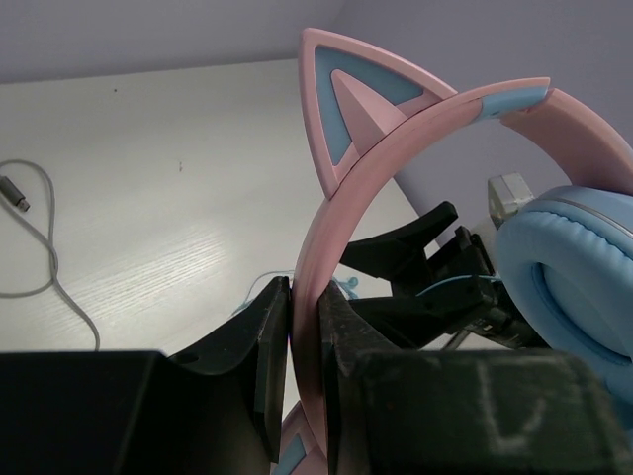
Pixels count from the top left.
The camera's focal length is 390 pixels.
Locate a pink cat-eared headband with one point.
(396, 148)
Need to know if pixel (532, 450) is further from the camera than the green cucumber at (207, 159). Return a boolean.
not found
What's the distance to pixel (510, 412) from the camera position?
3.0 cm
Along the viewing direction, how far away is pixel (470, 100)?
11.9 cm
